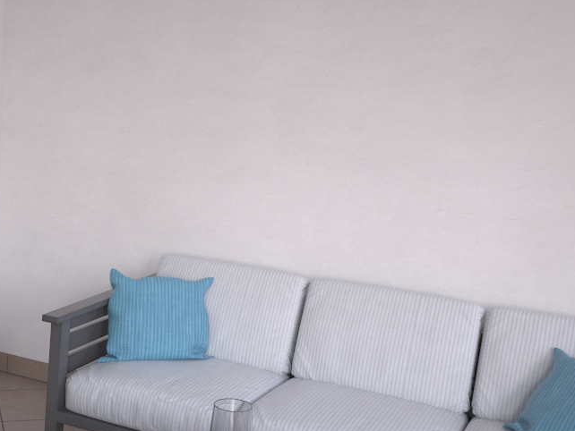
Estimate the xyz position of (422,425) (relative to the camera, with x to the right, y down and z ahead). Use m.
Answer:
(0.43, 0.68, 2.60)

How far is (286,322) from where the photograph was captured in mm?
3076

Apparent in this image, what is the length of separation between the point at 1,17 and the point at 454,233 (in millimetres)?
2376

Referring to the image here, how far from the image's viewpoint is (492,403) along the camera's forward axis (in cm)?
276

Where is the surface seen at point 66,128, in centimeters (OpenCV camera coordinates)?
(-105, -41, 370)

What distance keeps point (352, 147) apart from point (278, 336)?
81cm

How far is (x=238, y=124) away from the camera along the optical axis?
133 inches

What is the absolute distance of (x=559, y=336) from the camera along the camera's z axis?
276 cm

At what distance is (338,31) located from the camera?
3205 mm

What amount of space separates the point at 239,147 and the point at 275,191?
0.25m

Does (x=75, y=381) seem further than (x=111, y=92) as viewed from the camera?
No

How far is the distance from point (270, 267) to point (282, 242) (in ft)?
0.40

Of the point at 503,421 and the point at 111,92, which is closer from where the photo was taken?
the point at 503,421

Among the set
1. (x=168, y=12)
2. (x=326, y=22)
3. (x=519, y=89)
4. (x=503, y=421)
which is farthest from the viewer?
(x=168, y=12)

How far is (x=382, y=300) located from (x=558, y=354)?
2.07 feet

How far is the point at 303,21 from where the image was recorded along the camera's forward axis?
3.25 metres

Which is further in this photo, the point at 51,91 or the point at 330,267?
the point at 51,91

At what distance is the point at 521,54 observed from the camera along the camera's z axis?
2965mm

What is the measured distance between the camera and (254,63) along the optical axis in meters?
3.34

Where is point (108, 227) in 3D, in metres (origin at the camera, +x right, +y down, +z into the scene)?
(-0.83, 0.06, 3.65)

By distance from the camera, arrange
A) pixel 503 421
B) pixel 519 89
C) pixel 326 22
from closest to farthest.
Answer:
1. pixel 503 421
2. pixel 519 89
3. pixel 326 22

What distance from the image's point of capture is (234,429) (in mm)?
1544

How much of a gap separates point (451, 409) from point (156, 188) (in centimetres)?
159
